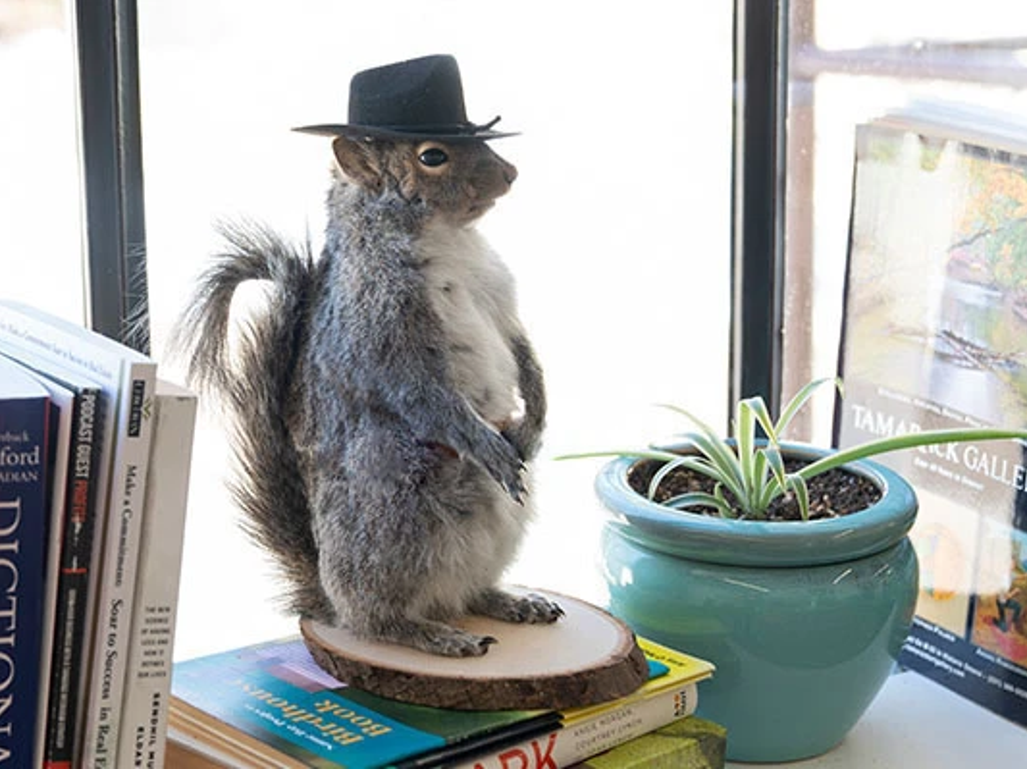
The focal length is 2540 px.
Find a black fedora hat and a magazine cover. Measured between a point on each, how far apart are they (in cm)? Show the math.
Black fedora hat: pixel (409, 105), depth ≈ 109.5 cm
Magazine cover: pixel (981, 355), depth ≈ 125.2 cm
Gap in the image plane ≈ 29.6 cm
Depth gap = 125.2 - 109.5 = 15.7 cm
Total distance = √(gap in the image plane² + depth gap²) = √(29.6² + 15.7²) = 33.5 cm
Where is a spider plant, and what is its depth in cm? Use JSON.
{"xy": [767, 459], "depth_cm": 122.5}
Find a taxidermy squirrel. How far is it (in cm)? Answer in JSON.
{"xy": [382, 380], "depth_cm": 109.7}
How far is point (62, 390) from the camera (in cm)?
100.1
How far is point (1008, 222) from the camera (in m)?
1.229
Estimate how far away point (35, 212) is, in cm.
125.4
